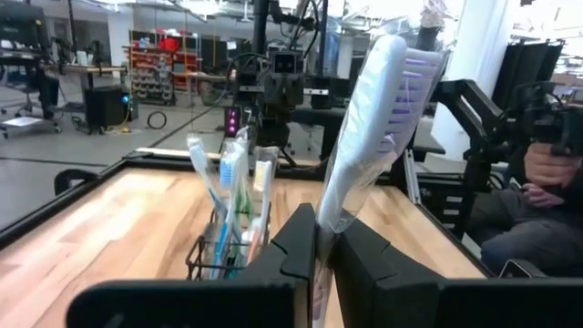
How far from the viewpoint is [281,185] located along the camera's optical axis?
768 mm

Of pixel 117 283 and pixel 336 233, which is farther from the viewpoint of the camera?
pixel 336 233

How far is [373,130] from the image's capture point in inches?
2.85

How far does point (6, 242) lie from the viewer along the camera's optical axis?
436 millimetres

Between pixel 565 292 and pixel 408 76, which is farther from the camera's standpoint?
pixel 408 76

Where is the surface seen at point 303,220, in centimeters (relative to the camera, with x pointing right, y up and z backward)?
(0.3, -1.6, -9.1)

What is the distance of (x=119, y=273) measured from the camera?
0.416m

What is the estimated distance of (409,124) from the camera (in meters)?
0.076

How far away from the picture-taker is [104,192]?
62.9cm

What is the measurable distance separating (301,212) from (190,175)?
72.8cm

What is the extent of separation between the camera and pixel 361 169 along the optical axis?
7.7 centimetres

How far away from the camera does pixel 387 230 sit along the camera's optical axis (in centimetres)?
60.4

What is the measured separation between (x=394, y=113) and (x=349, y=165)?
0.056ft

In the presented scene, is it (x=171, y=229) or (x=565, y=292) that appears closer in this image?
(x=565, y=292)

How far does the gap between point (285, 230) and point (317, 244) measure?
0.013 m

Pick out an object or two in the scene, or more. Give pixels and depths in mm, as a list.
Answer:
- wrapped toothbrush (364,147): 74 mm

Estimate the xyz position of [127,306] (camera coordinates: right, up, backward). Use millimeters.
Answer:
(-20, -17, -35)

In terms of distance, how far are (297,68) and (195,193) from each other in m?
0.355
